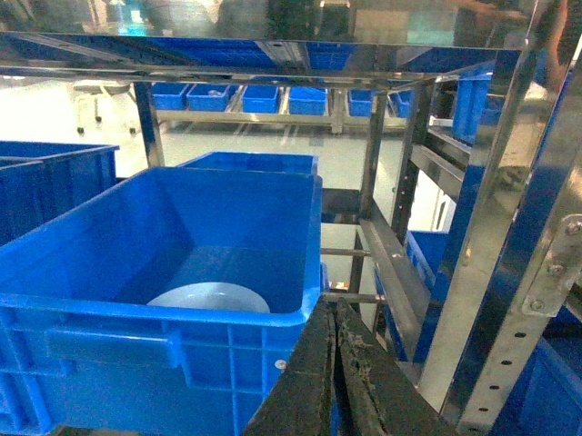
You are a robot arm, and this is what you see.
Point column 235, row 417 — depth? Report lengths in cm. Tell me briefly.
Measured from the camera, point column 235, row 417 is 32.1 cm away.

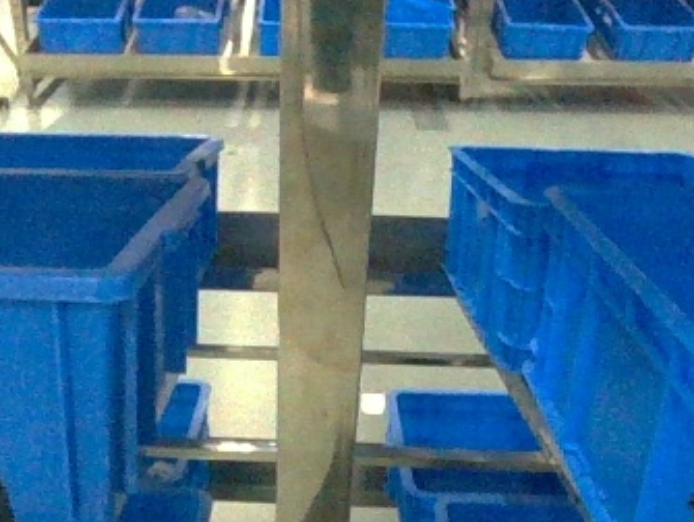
Point column 137, row 357 — depth? Report lengths in cm. Tell me briefly.
Measured from the camera, point column 137, row 357 is 54.1 cm away.

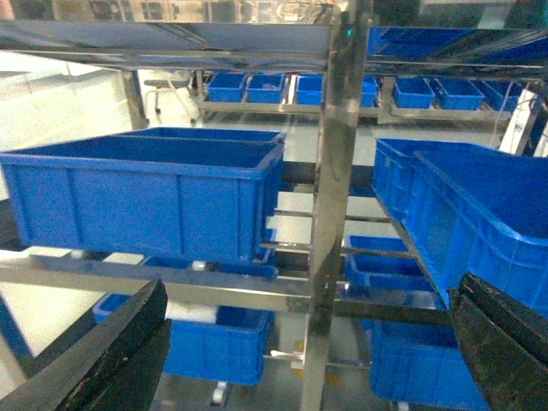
Point column 331, row 243 — depth? Report lengths in cm. Tell me briefly.
Measured from the camera, point column 331, row 243 is 47.8 cm away.

